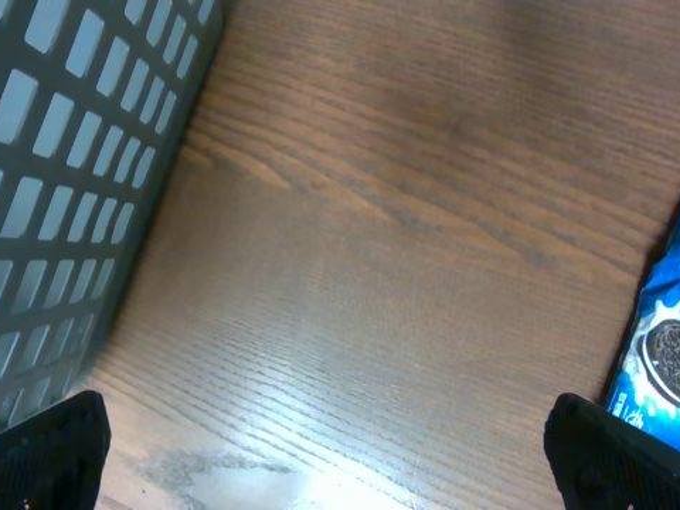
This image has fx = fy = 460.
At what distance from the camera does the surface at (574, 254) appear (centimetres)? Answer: ~29.9 cm
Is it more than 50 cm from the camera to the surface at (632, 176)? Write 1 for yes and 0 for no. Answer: 0
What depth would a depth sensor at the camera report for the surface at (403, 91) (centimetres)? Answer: ~31.3 cm
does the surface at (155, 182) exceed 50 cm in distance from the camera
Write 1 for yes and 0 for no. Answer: 0
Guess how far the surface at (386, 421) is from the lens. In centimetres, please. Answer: ~30.6 cm
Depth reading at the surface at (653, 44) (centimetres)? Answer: ~29.9 cm
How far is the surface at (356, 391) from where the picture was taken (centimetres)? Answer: ~30.8 cm
